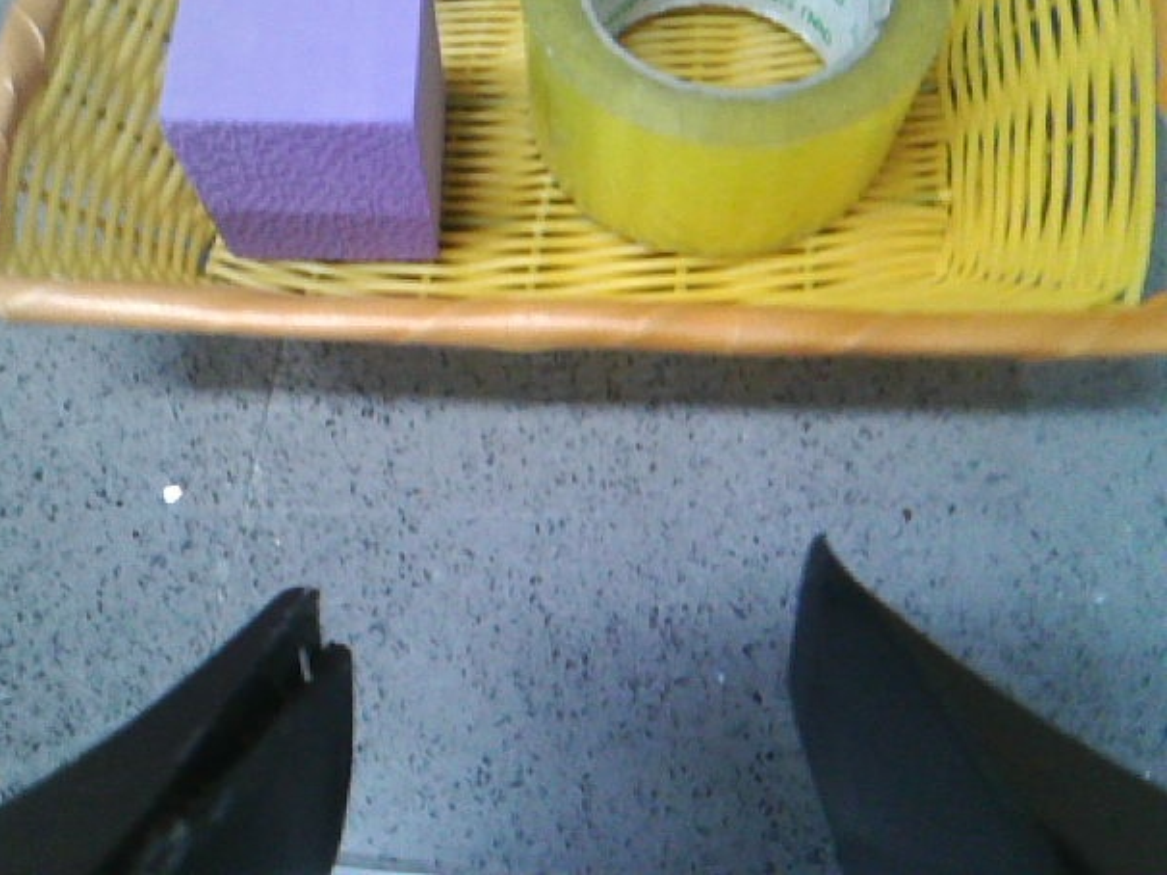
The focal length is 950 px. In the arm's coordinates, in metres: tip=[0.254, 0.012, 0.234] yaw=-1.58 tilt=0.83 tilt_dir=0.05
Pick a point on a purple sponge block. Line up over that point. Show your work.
Purple sponge block: pixel (305, 74)
Going straight down, the gripper lands at: (606, 761)
Gap right in the image ≈ -0.060 m
Gap up in the image ≈ 0.143 m
Image right, in the arm's axes = (cos(yaw), sin(yaw)) = (cos(-1.58), sin(-1.58)) = (-0.009, -1.000)
Image up, in the arm's axes = (-sin(yaw), cos(yaw)) = (1.000, -0.009)
Move = gap right * image right + gap up * image up = -0.060 * (-0.009, -1.000) + 0.143 * (1.000, -0.009) = (0.144, 0.059) m
Goal = tip + move = (0.254, 0.012) + (0.144, 0.059) = (0.398, 0.071) m
Length of the move = sqrt(0.144^2 + 0.059^2) = 0.156 m
Already lined up (within 0.02 m)? 0.156 >= 0.02, so no
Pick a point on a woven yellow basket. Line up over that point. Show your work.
Woven yellow basket: pixel (998, 239)
Going straight down, the gripper lands at: (606, 761)
Gap right in the image ≈ 0.111 m
Gap up in the image ≈ 0.123 m
Image right, in the arm's axes = (cos(yaw), sin(yaw)) = (cos(-1.58), sin(-1.58)) = (-0.009, -1.000)
Image up, in the arm's axes = (-sin(yaw), cos(yaw)) = (1.000, -0.009)
Move = gap right * image right + gap up * image up = 0.111 * (-0.009, -1.000) + 0.123 * (1.000, -0.009) = (0.122, -0.112) m
Goal = tip + move = (0.254, 0.012) + (0.122, -0.112) = (0.376, -0.100) m
Length of the move = sqrt(0.122^2 + (-0.112)^2) = 0.166 m
Already lined up (within 0.02 m)? 0.166 >= 0.02, so no
